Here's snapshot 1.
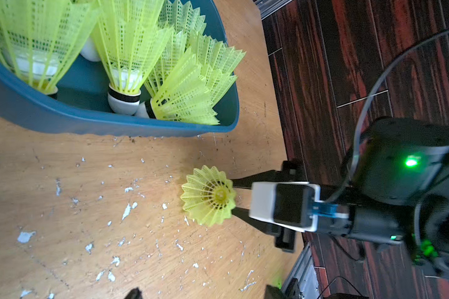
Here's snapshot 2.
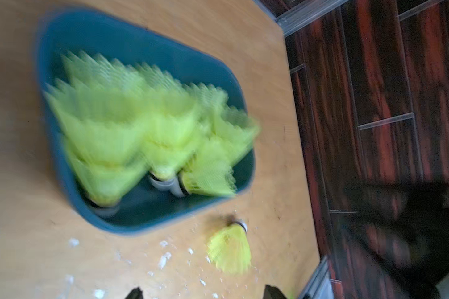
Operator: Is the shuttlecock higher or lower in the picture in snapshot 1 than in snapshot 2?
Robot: Higher
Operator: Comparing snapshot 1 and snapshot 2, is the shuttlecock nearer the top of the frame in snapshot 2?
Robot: No
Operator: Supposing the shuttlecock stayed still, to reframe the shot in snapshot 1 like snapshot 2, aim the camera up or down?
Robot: Up
